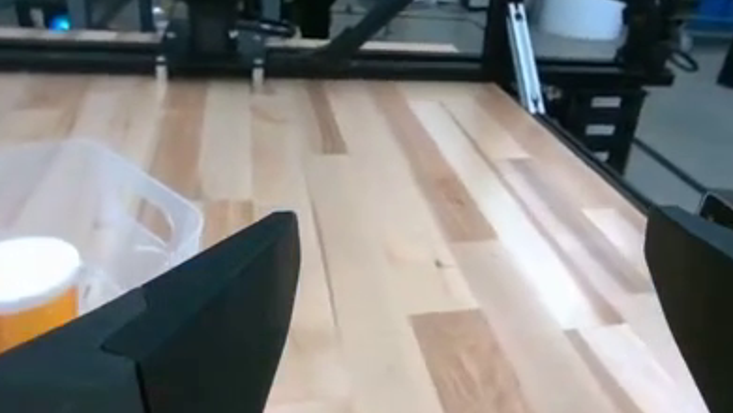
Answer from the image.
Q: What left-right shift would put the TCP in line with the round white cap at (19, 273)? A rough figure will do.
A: left 0.17 m
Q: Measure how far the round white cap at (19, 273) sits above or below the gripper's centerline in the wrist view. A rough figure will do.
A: down 0.08 m
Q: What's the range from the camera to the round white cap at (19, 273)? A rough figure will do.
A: 0.25 m
